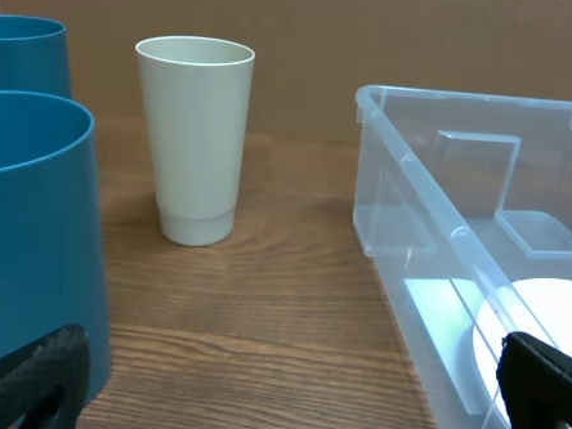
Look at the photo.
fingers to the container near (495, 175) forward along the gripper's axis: 337 mm
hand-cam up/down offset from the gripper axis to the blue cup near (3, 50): 37 mm up
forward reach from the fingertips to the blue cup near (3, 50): 235 mm
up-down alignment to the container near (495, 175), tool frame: 101 mm down
